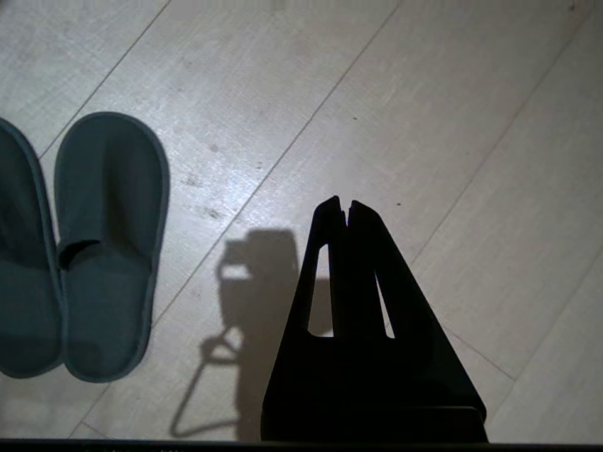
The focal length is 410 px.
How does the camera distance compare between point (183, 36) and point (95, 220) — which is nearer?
point (95, 220)

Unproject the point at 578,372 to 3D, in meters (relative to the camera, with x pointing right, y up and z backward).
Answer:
(0.350, -0.185, -0.496)

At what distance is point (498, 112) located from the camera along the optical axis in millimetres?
479

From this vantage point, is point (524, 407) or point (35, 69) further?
point (524, 407)

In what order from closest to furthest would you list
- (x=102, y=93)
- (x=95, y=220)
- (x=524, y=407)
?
1. (x=95, y=220)
2. (x=102, y=93)
3. (x=524, y=407)

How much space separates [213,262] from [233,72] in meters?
0.21

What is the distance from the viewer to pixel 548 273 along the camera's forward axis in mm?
489

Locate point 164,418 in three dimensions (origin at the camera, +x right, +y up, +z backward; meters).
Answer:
(-0.147, -0.207, -0.438)

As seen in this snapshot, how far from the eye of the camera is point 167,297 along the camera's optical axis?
43.7 centimetres

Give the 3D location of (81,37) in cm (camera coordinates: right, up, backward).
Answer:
(-22.6, 19.4, -42.1)

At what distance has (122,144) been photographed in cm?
41.1

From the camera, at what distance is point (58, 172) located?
0.41m

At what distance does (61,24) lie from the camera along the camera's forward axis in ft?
1.37

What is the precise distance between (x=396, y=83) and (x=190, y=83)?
0.23 m

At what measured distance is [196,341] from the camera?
441 mm

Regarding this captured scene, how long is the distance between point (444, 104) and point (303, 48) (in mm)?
175

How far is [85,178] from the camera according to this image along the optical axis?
0.40 meters

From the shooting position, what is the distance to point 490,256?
48.1 cm

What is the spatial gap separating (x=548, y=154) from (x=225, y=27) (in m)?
0.41

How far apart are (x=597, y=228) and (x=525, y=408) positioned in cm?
24.3

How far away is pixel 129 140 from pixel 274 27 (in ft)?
0.65

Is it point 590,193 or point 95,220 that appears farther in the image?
point 590,193

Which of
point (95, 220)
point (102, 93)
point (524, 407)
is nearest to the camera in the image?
point (95, 220)
